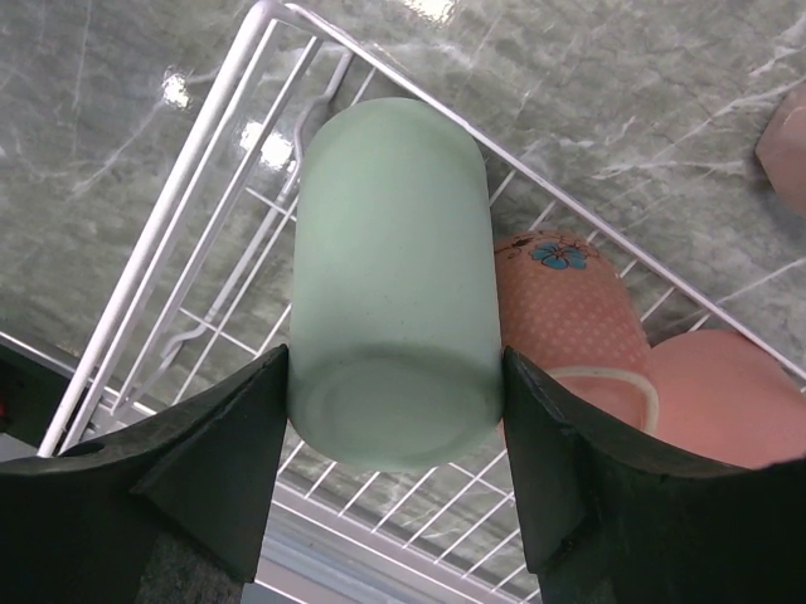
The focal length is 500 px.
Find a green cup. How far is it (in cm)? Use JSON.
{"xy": [396, 383], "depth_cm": 12.6}
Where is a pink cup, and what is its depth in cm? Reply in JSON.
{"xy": [567, 311], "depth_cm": 18.0}
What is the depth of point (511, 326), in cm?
18.5
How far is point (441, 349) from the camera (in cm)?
12.5
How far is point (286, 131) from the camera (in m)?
0.280
